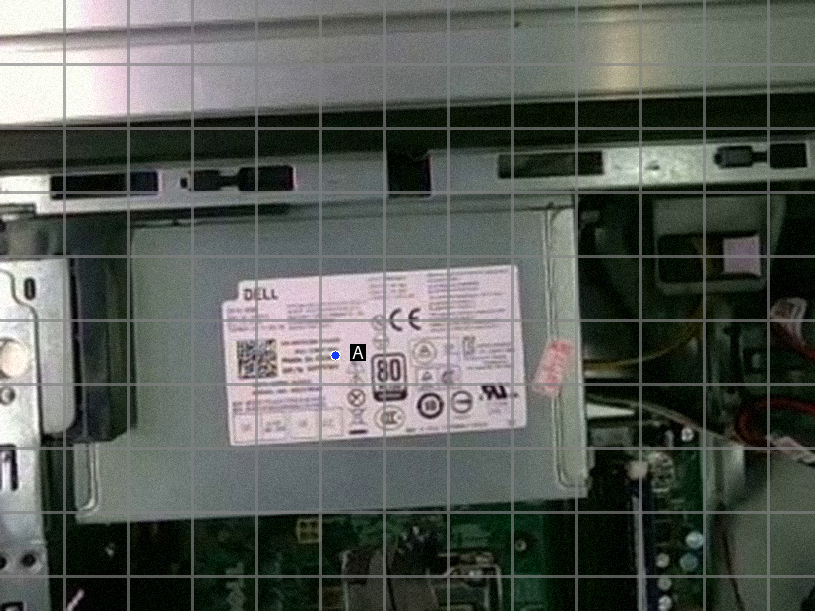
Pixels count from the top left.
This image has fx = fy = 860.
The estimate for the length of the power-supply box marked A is 114 millimetres.
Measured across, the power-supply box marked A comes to 75 millimetres.
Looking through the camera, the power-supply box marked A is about 223 millimetres away.
